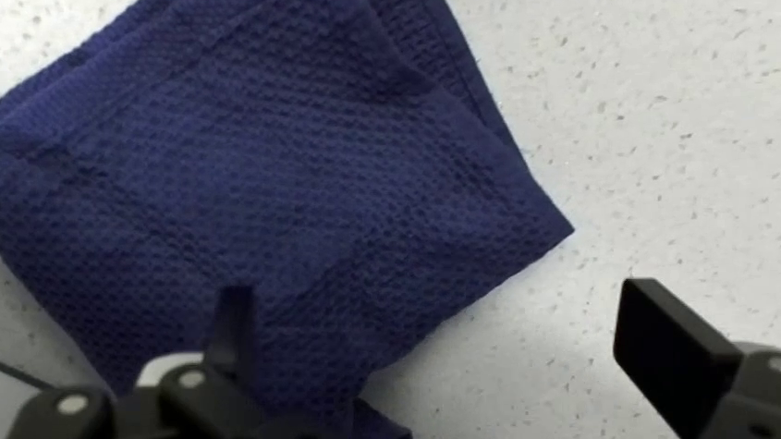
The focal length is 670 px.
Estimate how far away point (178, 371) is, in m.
0.115
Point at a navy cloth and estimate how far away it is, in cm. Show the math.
Location: (260, 145)
Endpoints: (93, 363), (475, 65)
Span in the image = sqrt((475 - 93)^2 + (363 - 65)^2) = 484 px
True span ≈ 18.6 cm
Distance from the camera = focal length * true span / span in the image = 670 * 18.6 / 484 = 25.7 cm
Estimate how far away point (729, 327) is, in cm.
30.6
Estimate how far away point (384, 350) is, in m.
0.276
